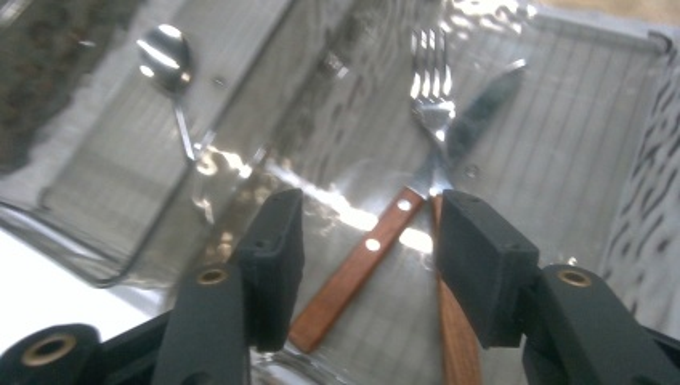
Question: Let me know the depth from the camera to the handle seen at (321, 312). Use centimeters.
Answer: Maybe 17 cm.

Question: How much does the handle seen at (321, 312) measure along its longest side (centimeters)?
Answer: Around 10 cm, longest side.

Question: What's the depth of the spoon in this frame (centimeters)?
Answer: Depth: 24 cm.

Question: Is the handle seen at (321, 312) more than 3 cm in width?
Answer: no

